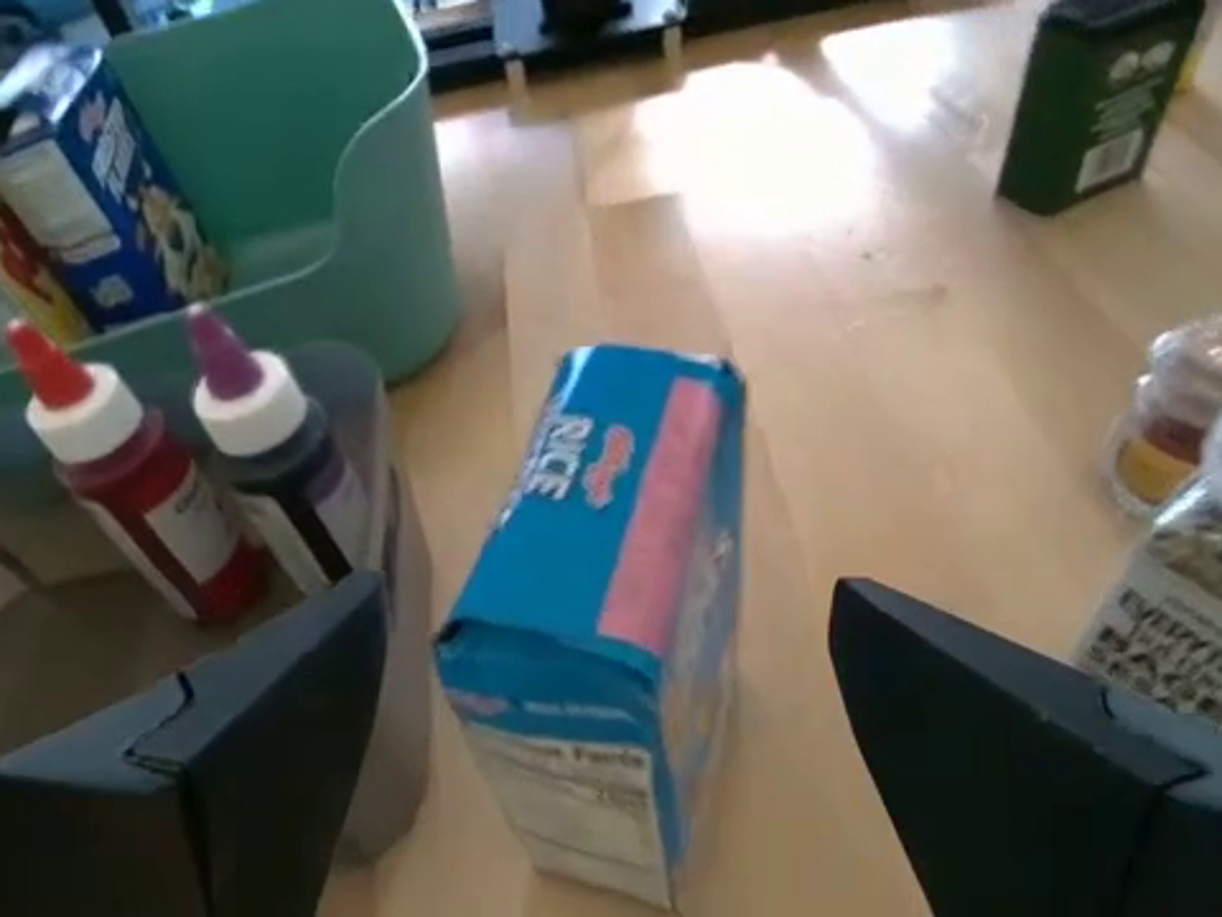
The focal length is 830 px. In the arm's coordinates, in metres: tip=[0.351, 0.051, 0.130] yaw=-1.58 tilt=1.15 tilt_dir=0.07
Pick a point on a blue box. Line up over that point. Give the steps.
Blue box: pixel (604, 612)
Going straight down, the gripper lands at: (624, 698)
Offset right in the image ≈ -0.001 m
Offset up in the image ≈ 0.009 m
Image right, in the arm's axes = (cos(yaw), sin(yaw)) = (cos(-1.58), sin(-1.58)) = (-0.009, -1.000)
Image up, in the arm's axes = (-sin(yaw), cos(yaw)) = (1.000, -0.009)
Move = offset right × image right + offset up × image up = -0.001 × (-0.009, -1.000) + 0.009 × (1.000, -0.009) = (0.009, 0.001) m
Goal = tip + move = (0.351, 0.051) + (0.009, 0.001) = (0.360, 0.052) m
Length of the move = √(0.009² + 0.001²) = 0.009 m
Lined up already (within 0.02 m)? 0.009 < 0.02, so yes
